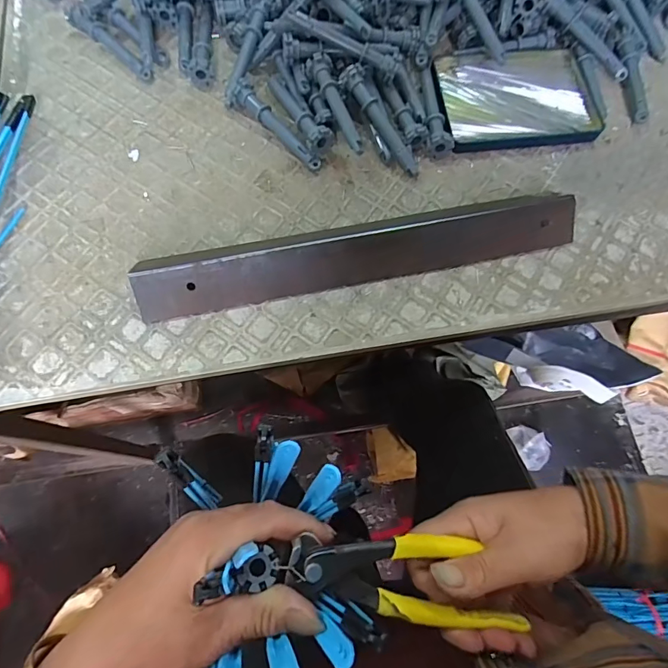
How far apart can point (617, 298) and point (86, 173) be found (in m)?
0.412

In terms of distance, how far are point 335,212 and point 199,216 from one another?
10.4cm

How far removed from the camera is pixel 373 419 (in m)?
0.987

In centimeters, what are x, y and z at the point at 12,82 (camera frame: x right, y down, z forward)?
(-27.0, -21.2, 36.8)

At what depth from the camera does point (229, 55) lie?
1.260ft

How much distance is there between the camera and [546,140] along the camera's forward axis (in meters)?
0.367

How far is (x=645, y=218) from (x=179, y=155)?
372mm

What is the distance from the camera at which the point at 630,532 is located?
9.84 inches

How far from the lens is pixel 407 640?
0.289 m

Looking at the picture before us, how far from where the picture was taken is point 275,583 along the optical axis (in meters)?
0.222

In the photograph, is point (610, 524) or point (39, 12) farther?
point (39, 12)

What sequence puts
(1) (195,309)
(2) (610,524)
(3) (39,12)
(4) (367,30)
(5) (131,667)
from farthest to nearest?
(3) (39,12) → (4) (367,30) → (1) (195,309) → (2) (610,524) → (5) (131,667)

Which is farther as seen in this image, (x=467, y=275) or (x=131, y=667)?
(x=467, y=275)

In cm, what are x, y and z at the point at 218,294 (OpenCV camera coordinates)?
(-8.0, -2.8, 30.2)

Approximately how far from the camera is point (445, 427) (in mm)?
624

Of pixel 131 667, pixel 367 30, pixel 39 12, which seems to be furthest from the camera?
pixel 39 12

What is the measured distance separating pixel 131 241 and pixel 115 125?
111 mm

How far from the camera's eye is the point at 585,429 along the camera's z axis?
1044 mm

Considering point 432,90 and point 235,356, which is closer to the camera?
point 235,356

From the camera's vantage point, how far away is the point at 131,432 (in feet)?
3.349

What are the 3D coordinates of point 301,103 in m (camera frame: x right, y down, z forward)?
(-0.027, -0.189, 0.359)

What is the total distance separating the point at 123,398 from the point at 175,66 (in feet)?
2.059

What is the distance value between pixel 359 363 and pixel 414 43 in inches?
27.45
